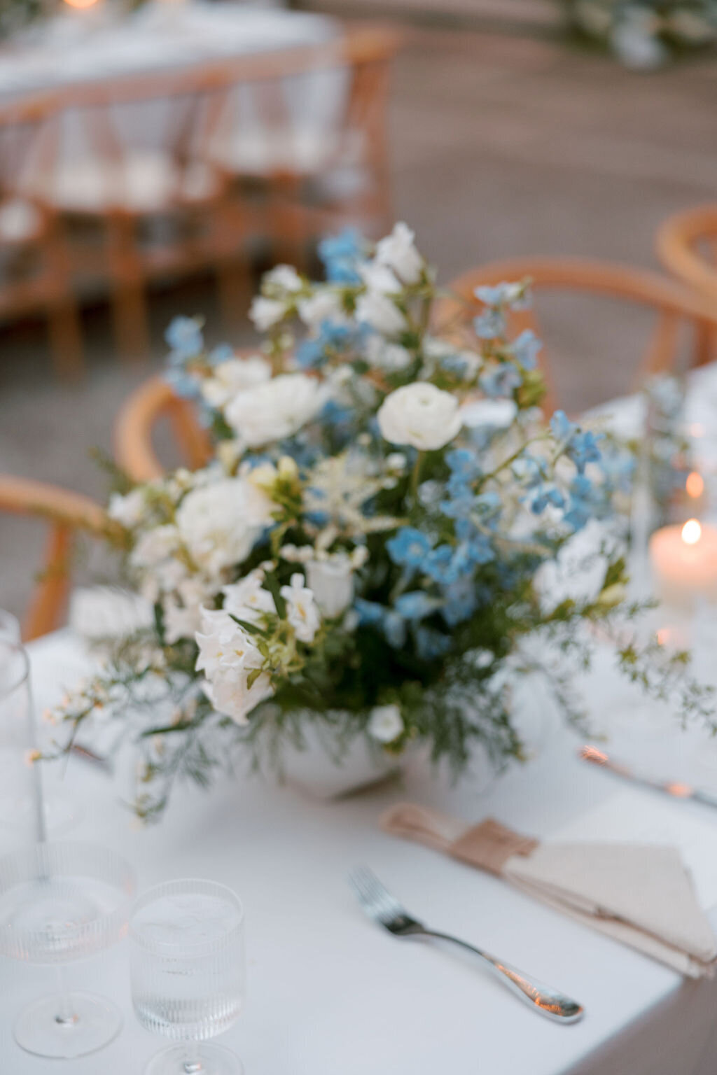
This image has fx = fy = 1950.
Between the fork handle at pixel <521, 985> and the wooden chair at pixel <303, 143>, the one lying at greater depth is the wooden chair.
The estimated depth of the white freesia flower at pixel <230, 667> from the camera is 3.8 ft.
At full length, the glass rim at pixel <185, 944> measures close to 0.2 ft.
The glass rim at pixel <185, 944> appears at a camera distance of 3.7 ft.
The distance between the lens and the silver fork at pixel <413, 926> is 4.3 ft.
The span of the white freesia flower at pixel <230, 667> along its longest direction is 0.2 ft.
